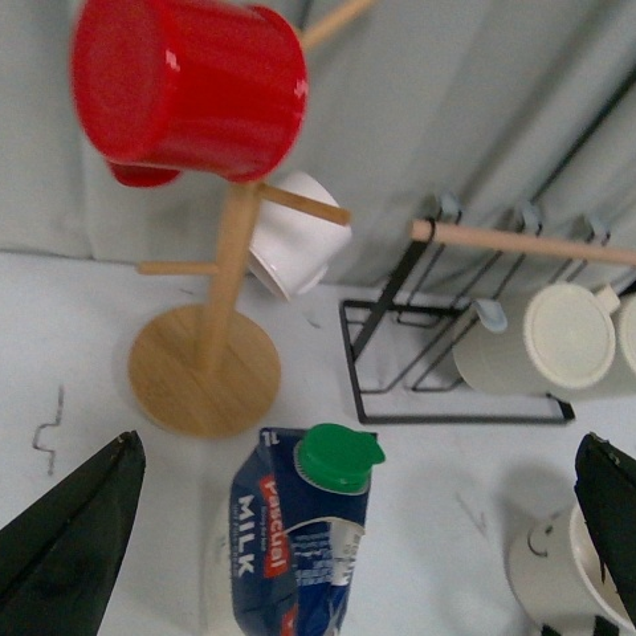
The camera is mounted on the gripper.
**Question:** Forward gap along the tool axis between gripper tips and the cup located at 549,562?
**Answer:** Looks like 15.9 cm.

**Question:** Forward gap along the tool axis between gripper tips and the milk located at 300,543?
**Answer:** Looks like 5.0 cm.

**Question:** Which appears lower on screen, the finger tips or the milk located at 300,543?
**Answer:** The milk located at 300,543 is lower in the photo.

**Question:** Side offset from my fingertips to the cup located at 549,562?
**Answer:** Maybe 16.6 cm to the right.

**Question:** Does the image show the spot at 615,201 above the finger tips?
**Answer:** Yes.

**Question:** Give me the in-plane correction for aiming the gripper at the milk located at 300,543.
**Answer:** 0.9 cm to the left and 9.7 cm down should do it.

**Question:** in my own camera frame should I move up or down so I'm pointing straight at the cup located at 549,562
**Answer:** Down, in the camera frame.

